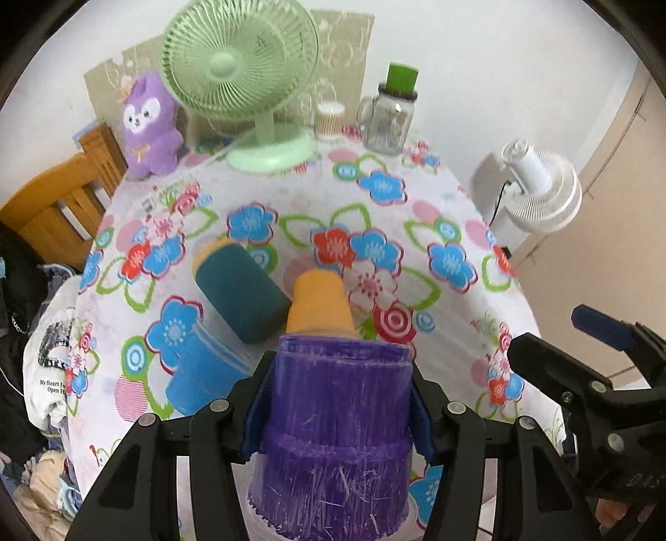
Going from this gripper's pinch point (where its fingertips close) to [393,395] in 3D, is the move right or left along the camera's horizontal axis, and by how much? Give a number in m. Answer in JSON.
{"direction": "right", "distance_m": 0.020}

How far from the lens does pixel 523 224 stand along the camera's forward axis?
0.582m

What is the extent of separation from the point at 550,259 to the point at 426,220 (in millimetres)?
1113

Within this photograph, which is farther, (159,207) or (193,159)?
(193,159)

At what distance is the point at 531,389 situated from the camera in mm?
257

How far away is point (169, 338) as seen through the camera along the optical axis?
25.4 centimetres

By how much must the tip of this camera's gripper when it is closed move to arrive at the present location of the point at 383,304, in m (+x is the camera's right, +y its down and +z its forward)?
(0.057, -0.017, 0.168)

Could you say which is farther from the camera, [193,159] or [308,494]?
[193,159]

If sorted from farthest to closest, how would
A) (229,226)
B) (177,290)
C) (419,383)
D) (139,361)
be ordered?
(229,226), (177,290), (139,361), (419,383)

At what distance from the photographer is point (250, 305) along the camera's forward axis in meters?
0.232

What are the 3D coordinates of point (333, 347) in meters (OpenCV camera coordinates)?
(-0.001, 0.019, 0.081)

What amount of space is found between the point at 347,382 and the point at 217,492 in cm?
5.1

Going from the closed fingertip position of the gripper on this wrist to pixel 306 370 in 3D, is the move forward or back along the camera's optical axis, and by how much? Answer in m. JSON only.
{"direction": "back", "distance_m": 0.052}

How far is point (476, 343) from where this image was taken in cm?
28.5

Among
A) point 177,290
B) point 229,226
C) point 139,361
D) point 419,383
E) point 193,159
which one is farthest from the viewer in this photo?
point 193,159

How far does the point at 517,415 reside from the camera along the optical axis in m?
0.239

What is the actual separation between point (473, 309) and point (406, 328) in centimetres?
10.5

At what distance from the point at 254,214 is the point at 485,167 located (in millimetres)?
775

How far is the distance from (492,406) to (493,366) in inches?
2.04

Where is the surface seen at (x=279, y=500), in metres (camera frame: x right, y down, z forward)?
(-0.019, 0.071, 0.063)

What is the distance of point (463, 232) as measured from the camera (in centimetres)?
37.4

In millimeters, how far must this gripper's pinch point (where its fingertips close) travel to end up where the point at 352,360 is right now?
53

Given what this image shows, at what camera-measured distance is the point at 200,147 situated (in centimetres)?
43.5

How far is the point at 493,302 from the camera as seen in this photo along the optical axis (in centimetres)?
31.5

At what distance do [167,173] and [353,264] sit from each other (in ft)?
1.358

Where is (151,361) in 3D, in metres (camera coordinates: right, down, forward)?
(-0.218, 0.085, 0.237)

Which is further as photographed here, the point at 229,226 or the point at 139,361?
the point at 229,226
